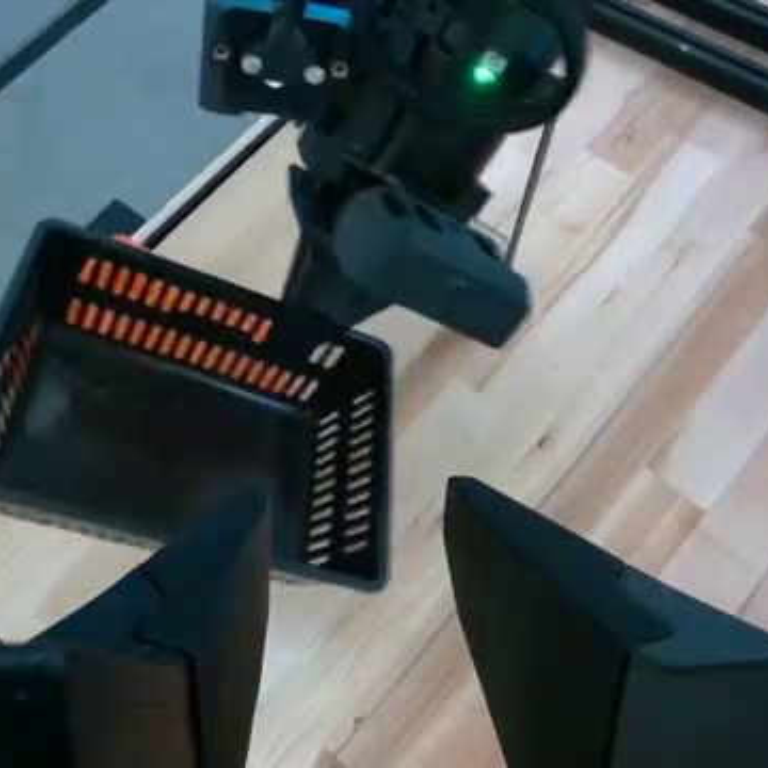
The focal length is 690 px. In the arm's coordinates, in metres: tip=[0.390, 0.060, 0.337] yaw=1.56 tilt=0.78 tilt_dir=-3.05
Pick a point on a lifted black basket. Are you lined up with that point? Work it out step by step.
Lifted black basket: at (169, 429)
Where the gripper would land if lowered vertically: (366, 652)
Gap right in the picture ≈ -0.081 m
Gap up in the picture ≈ 0.080 m
Picture right, in the arm's axes = (cos(yaw), sin(yaw)) = (cos(1.56), sin(1.56)) = (0.011, 1.000)
Picture up, in the arm's axes = (-sin(yaw), cos(yaw)) = (-1.000, 0.011)
Move = gap right · picture right + gap up · picture up = -0.081 · (0.011, 1.000) + 0.080 · (-1.000, 0.011) = (-0.081, -0.080) m
Target = tip + move = (0.390, 0.060) + (-0.081, -0.080) = (0.309, -0.020) m
Distance to move = √((-0.081)² + (-0.080)²) = 0.114 m
Lined up (within 0.02 m)? 0.114 ≥ 0.02, so no
